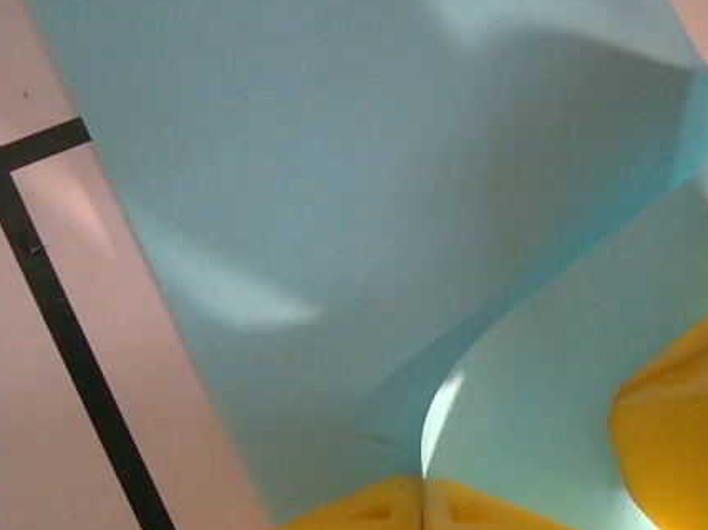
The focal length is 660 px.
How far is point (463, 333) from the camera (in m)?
0.101
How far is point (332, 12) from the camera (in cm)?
10.3
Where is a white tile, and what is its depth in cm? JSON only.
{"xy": [214, 504], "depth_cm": 9.1}
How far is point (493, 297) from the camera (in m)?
0.102
